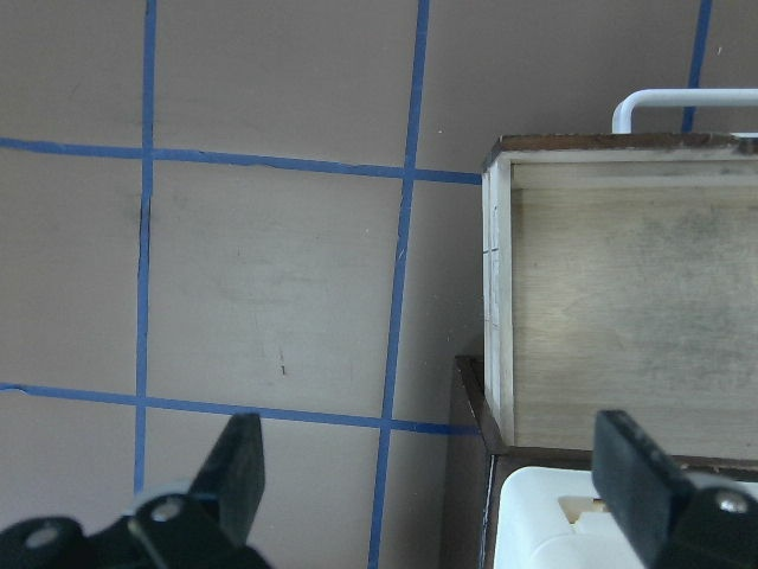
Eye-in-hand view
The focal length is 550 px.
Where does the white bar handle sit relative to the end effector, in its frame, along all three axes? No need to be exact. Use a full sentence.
Reaching the white bar handle means the fingers travel 15 cm right, 11 cm up and 22 cm forward.

